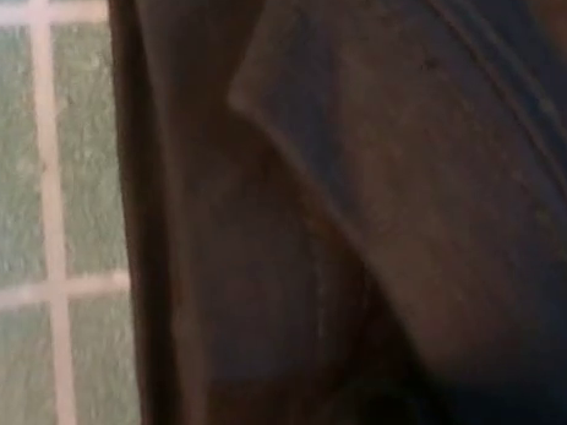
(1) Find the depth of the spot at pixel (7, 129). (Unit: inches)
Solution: 5.8 inches
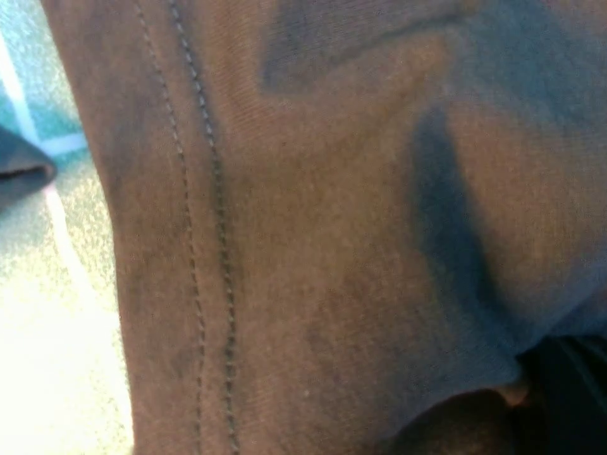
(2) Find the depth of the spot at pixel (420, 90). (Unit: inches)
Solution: 3.8 inches
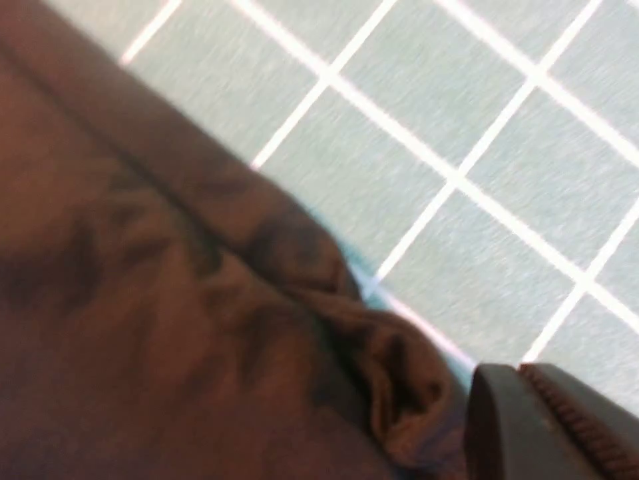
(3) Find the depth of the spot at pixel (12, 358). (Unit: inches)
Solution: 5.9 inches
